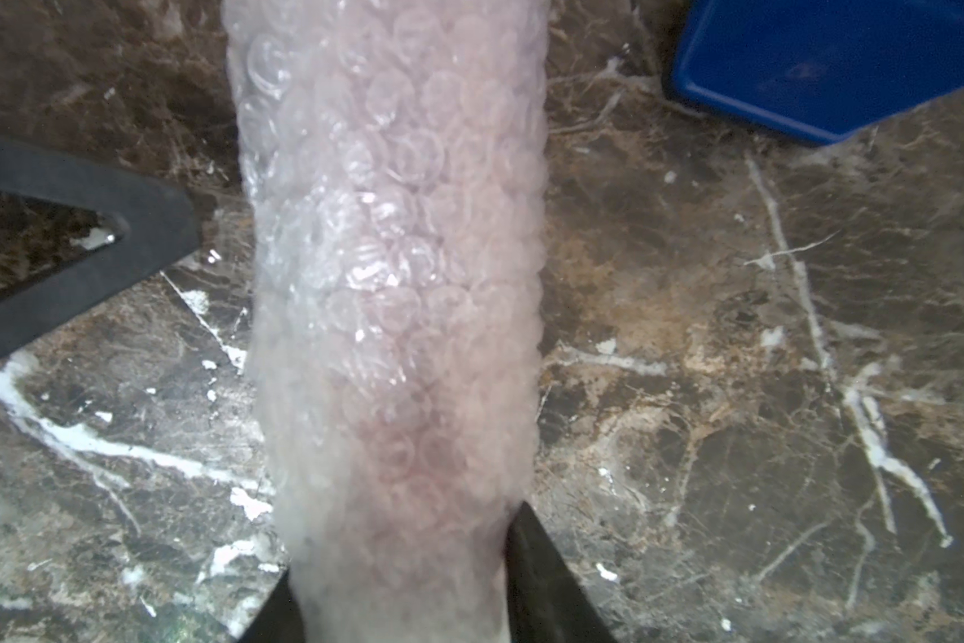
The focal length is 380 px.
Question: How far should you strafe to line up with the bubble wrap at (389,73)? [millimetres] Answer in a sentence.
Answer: With respect to the gripper tips, the lateral displacement of the bubble wrap at (389,73) is 7 mm left.

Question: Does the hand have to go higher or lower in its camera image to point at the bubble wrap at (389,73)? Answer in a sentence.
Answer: Pointing the TCP at the bubble wrap at (389,73) means moving it in the image up.

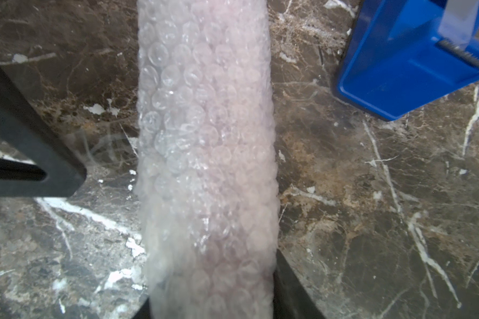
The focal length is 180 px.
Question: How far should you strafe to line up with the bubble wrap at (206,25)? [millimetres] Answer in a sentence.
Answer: With respect to the gripper tips, the lateral displacement of the bubble wrap at (206,25) is 11 mm left.

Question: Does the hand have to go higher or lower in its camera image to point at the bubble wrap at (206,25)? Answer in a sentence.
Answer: Pointing the TCP at the bubble wrap at (206,25) means moving it in the image up.

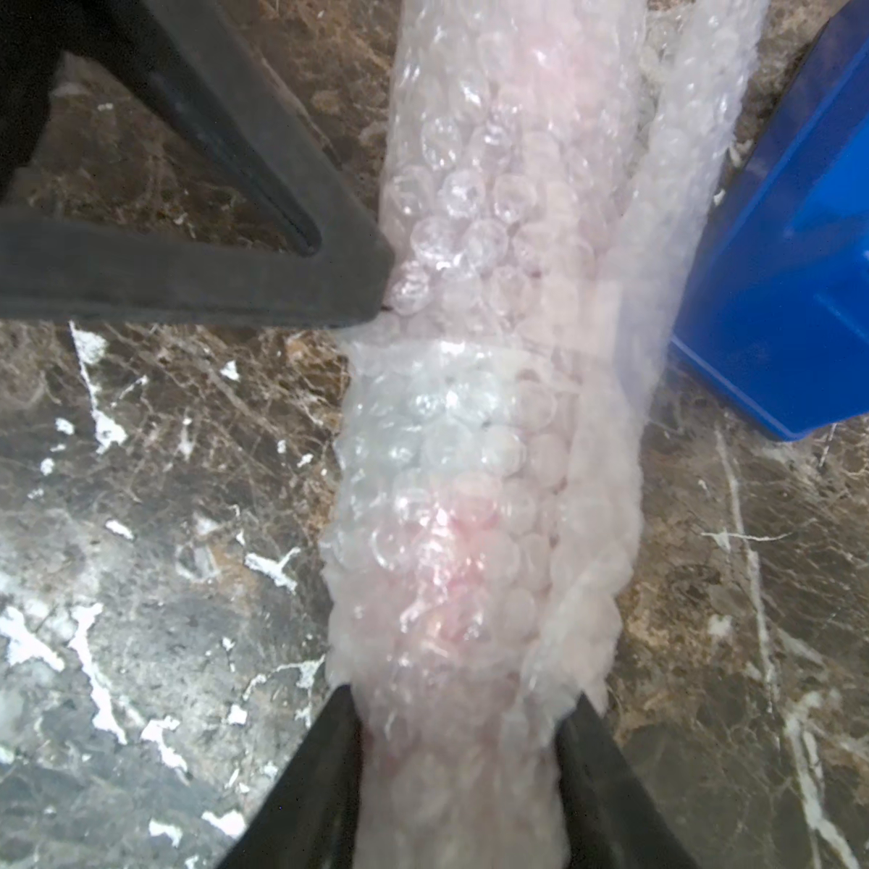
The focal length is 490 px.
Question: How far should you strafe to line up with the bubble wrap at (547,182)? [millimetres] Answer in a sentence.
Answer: With respect to the gripper tips, the lateral displacement of the bubble wrap at (547,182) is 17 mm right.

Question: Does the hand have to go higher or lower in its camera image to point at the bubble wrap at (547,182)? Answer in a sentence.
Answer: Pointing the TCP at the bubble wrap at (547,182) means moving it in the image up.

